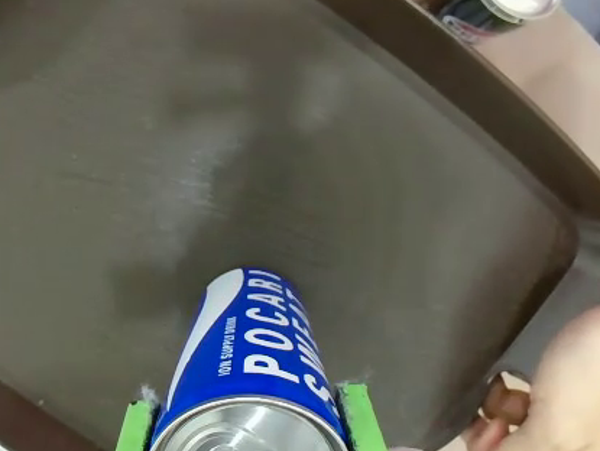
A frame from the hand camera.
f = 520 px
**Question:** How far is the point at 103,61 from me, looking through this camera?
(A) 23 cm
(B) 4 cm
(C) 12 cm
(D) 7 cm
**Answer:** A

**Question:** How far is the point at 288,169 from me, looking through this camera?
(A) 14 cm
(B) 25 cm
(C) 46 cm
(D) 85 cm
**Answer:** B

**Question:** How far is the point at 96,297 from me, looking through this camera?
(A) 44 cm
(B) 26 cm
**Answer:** B

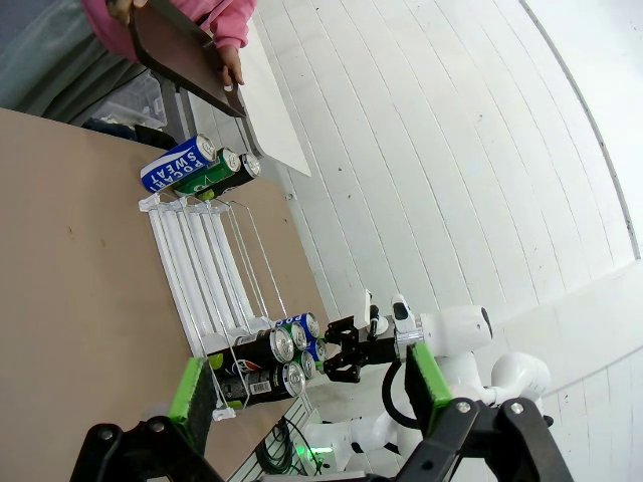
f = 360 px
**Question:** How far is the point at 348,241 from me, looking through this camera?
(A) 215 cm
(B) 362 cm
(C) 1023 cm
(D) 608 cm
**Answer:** A

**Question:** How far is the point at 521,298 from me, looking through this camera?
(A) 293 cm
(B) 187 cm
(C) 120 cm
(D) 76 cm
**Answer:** B

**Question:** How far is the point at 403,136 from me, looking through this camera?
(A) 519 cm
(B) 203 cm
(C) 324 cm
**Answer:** B

